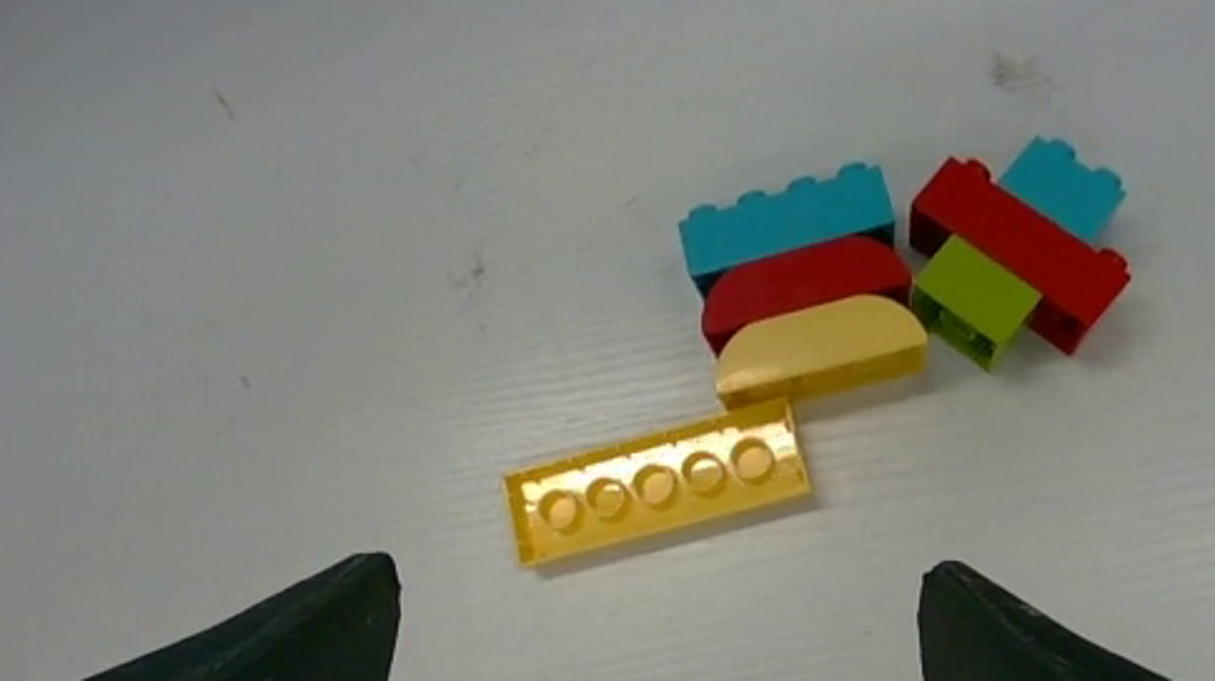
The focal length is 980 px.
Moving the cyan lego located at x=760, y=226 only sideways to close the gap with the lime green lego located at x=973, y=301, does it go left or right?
right

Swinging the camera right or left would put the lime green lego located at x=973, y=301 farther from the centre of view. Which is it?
left

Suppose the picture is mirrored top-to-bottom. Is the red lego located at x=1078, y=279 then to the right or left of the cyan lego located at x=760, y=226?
right

